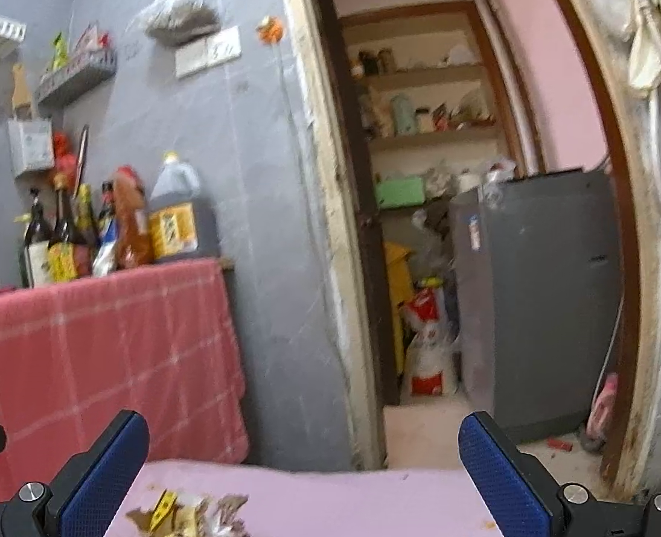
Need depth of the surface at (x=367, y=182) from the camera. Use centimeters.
155.3 cm

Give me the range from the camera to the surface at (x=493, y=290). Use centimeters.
101.0 cm

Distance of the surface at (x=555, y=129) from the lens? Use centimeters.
133.9 cm

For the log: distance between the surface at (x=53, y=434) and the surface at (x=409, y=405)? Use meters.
1.449 m

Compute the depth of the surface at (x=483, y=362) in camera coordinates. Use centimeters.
116.1 cm

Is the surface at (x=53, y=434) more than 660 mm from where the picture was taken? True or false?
false

